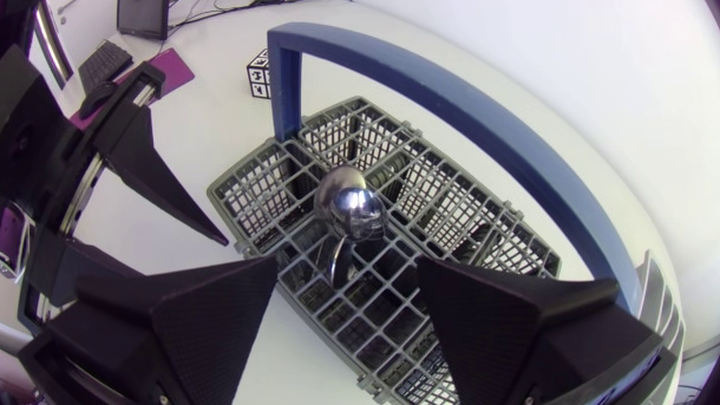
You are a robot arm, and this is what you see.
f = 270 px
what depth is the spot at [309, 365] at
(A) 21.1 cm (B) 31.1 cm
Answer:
(A) 21.1 cm
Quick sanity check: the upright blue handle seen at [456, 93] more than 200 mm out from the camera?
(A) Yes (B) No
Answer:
(B) No
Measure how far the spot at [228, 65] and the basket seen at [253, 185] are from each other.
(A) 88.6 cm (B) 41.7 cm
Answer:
(B) 41.7 cm
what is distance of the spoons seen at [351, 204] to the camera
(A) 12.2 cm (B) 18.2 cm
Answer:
(A) 12.2 cm
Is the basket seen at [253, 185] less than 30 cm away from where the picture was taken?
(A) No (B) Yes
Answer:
(B) Yes
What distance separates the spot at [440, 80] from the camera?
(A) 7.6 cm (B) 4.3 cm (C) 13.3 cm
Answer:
(A) 7.6 cm
